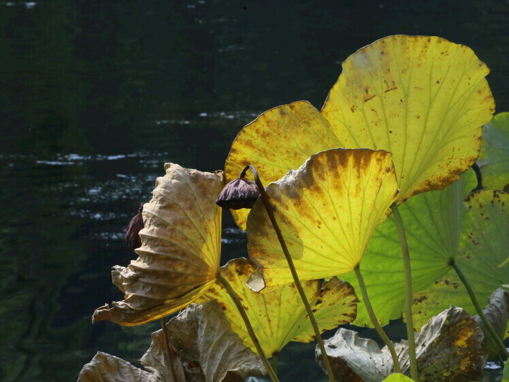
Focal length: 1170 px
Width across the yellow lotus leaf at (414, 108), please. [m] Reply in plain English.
I'd estimate 0.33 metres.
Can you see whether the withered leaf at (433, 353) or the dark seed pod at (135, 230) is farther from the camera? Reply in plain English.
The withered leaf is further.
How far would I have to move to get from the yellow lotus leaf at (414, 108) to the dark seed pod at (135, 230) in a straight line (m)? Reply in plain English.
~0.60 metres
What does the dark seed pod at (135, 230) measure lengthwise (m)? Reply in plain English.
Estimated 0.09 metres.
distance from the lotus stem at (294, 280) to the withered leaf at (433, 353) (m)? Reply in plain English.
Estimated: 0.52 metres.
